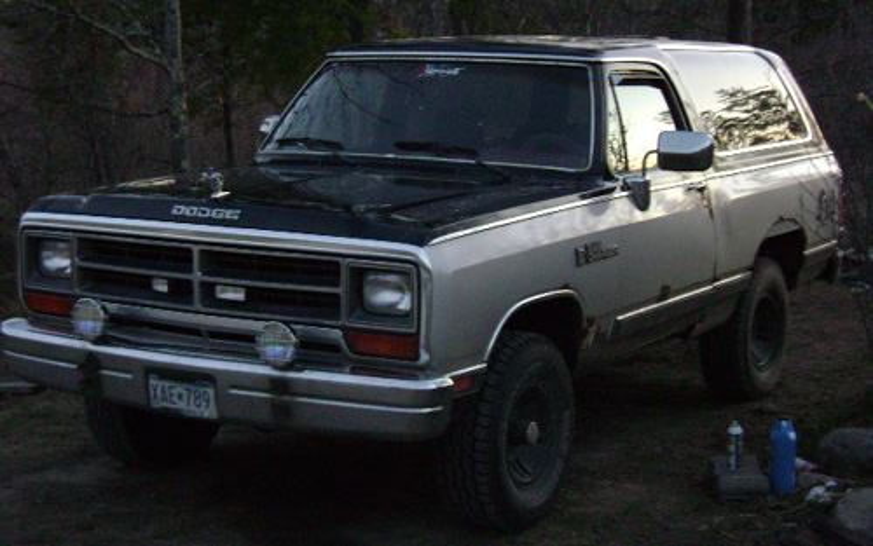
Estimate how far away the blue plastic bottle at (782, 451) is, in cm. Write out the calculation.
Edges: (782, 417), (782, 495)
Physical span ≈ 33.7 cm
Span in pixels = 495 - 417 = 78 px
Focal length ≈ 1220 px
Distance from the camera = focal length * physical span / span in pixels = 1220 * 33.7 / 78 = 527.1 cm
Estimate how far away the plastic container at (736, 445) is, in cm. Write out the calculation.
Edges: (735, 420), (735, 470)
Physical span ≈ 22.4 cm
Span in pixels = 470 - 420 = 50 px
Distance from the camera = focal length * physical span / span in pixels = 1220 * 22.4 / 50 = 546.6 cm
